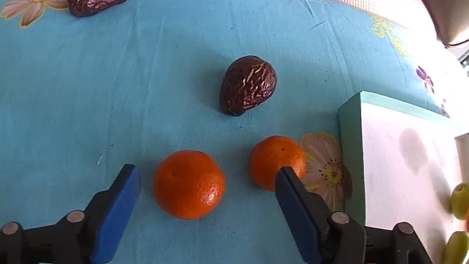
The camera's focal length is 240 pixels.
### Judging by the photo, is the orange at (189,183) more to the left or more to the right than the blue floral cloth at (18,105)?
Right

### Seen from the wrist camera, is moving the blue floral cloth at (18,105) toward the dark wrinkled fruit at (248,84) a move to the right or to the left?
Right

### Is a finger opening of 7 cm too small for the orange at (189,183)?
No

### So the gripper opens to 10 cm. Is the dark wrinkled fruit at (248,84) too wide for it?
No

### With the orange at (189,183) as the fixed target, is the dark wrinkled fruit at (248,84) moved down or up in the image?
Down

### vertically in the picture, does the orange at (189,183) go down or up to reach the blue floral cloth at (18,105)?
Up

